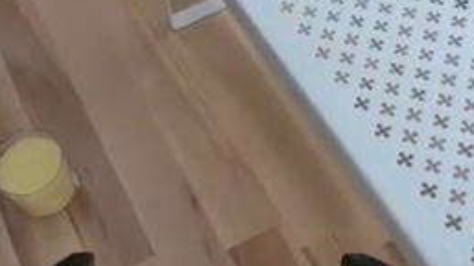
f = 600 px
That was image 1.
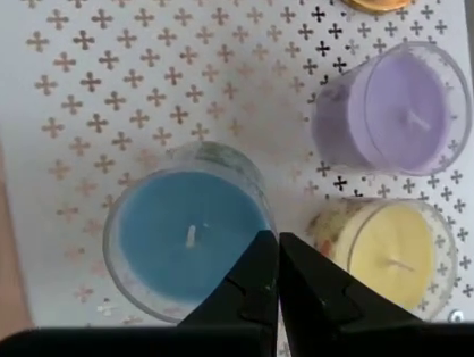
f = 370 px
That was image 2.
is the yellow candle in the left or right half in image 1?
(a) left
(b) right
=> (a)
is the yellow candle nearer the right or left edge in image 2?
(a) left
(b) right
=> (b)
